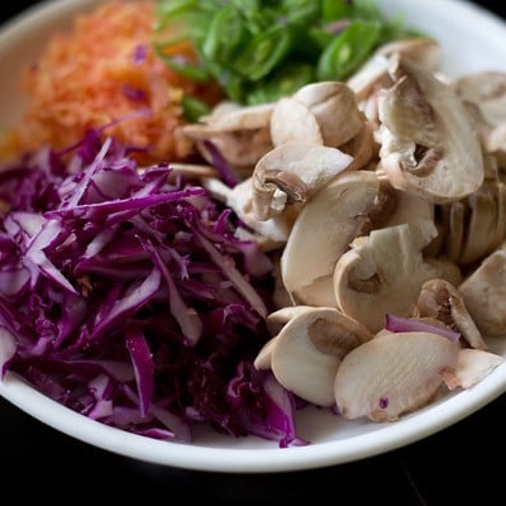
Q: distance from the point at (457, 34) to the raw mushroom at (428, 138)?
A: Roughly 12.4 centimetres in a straight line.
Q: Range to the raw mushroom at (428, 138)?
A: Somewhere near 41.2 centimetres.
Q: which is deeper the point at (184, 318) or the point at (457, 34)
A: I'd go with the point at (457, 34).
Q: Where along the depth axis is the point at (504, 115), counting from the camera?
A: The point at (504, 115) sits about 46.1 centimetres away.
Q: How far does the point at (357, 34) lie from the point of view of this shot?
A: Maybe 48.0 centimetres.
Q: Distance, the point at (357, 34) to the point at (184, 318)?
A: About 14.0 centimetres, straight-line.
